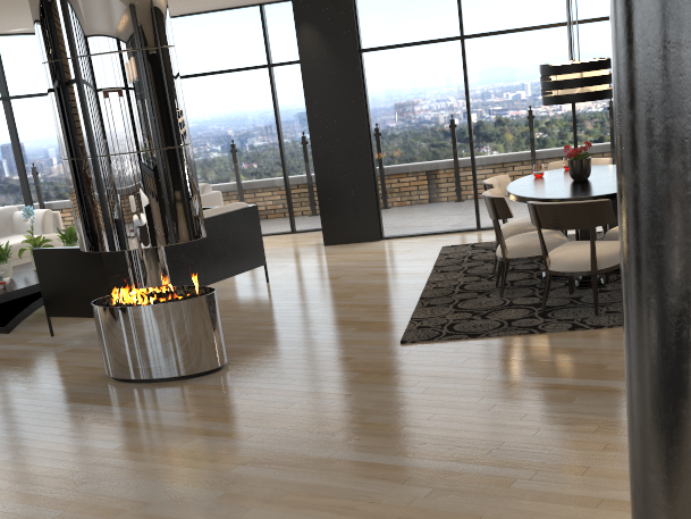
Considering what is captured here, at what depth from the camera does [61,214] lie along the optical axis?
504 inches

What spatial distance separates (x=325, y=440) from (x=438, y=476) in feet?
2.80

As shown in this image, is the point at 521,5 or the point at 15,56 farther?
the point at 15,56

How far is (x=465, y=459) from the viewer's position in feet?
15.1

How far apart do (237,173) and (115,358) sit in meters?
6.42

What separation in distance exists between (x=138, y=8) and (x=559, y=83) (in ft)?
9.28

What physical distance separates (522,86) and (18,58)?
5.95 meters

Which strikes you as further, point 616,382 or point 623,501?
point 616,382

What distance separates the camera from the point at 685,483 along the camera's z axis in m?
2.03

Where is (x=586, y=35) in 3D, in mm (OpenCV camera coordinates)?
(2485, -2281, 10691)

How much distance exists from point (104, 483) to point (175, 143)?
7.80ft

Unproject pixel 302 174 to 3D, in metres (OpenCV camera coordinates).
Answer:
(-0.53, -1.04, 12.74)

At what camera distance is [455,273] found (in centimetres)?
894

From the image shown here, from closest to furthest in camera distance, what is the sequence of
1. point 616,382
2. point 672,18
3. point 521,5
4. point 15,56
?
1. point 672,18
2. point 616,382
3. point 521,5
4. point 15,56

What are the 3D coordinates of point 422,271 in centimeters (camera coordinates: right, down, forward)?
(71, 12, 928)

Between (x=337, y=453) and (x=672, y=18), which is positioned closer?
(x=672, y=18)

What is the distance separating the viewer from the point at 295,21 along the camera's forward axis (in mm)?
11108

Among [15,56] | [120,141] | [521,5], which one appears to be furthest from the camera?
[15,56]

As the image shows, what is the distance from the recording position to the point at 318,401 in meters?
5.79

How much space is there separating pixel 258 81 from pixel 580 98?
6305mm

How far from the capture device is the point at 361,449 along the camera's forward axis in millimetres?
4922

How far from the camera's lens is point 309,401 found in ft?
19.1

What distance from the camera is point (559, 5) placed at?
35.1 feet
